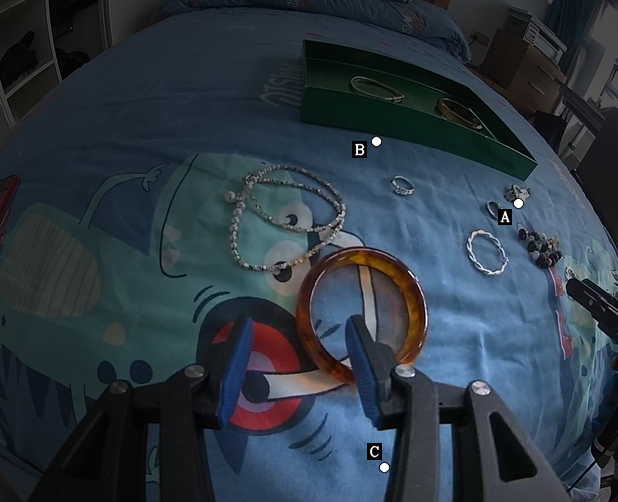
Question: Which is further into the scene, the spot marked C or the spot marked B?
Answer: the spot marked B

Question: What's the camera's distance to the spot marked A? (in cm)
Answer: 21.6 centimeters

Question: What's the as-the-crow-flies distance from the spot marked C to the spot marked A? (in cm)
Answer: 27.5 centimeters

